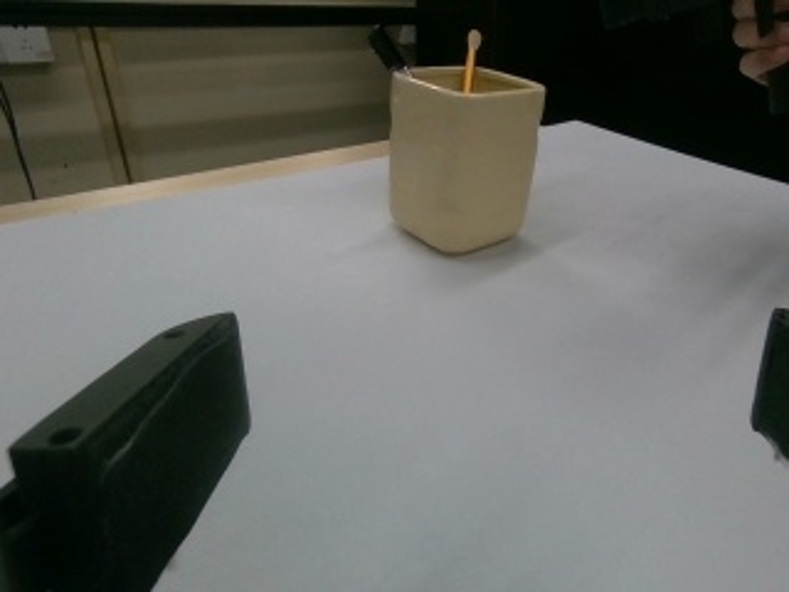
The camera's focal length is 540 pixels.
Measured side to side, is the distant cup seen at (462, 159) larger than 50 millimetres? yes
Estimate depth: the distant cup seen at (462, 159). It's about 0.328 metres away.
